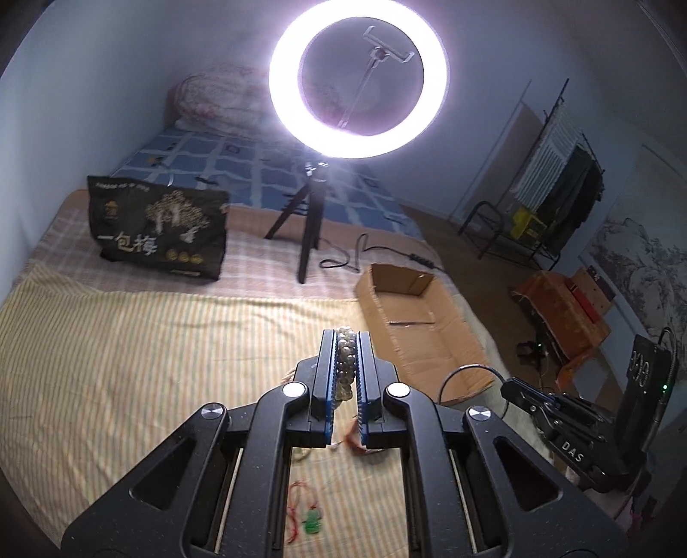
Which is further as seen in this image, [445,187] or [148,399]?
[445,187]

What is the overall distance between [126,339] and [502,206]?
2.712m

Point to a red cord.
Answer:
(310, 522)

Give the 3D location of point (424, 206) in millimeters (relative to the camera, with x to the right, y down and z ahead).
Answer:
(673, -546, 2114)

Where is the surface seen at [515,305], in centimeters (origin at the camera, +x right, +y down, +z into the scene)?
(118.5, 23.6, 154.6)

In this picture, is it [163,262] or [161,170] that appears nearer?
[163,262]

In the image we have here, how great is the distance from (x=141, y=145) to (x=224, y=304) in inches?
31.41

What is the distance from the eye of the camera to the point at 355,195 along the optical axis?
909 millimetres

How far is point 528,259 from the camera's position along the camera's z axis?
2.591m

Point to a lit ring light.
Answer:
(359, 71)

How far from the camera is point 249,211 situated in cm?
55.4

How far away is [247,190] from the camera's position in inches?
25.59

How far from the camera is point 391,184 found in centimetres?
191.4

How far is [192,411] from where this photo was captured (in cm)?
22.8

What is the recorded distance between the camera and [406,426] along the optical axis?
64 millimetres

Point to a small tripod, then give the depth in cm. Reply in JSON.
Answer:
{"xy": [307, 223], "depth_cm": 43.6}

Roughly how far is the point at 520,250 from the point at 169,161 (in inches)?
124.63

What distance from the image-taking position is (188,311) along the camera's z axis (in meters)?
0.316

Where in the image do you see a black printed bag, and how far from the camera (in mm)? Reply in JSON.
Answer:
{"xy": [159, 228], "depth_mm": 306}

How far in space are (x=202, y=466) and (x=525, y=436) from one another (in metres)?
0.570

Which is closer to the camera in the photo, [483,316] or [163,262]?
[163,262]
